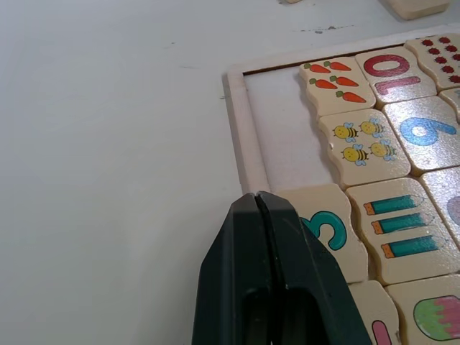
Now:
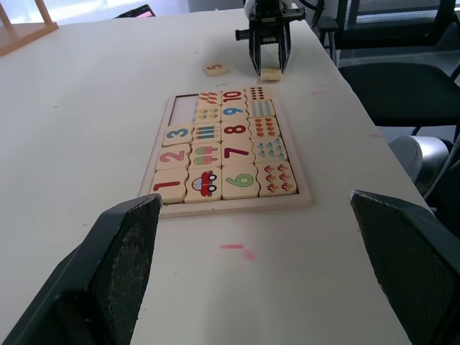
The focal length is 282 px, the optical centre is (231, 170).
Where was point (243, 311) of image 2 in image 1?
out of view
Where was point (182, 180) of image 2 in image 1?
out of view
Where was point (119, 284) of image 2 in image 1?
on the gripper
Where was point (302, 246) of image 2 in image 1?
out of view
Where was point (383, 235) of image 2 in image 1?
on the gripper
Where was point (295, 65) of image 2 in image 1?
out of view
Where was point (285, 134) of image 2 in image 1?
out of view
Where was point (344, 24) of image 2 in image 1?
out of view
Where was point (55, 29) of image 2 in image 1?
out of view
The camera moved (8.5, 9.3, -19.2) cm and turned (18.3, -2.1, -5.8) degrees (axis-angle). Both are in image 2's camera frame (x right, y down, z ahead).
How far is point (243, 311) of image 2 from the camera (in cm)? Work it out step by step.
Match in image 1: out of view, so can't triangulate
Estimated depth ~ 15.3 cm
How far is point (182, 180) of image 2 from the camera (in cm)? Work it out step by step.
Match in image 1: out of view, so can't triangulate
Estimated depth ~ 22.7 cm
